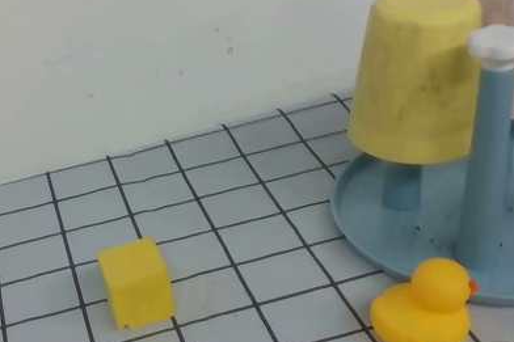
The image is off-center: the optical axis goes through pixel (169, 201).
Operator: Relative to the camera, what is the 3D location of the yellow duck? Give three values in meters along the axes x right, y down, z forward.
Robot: (0.127, 0.057, 0.406)
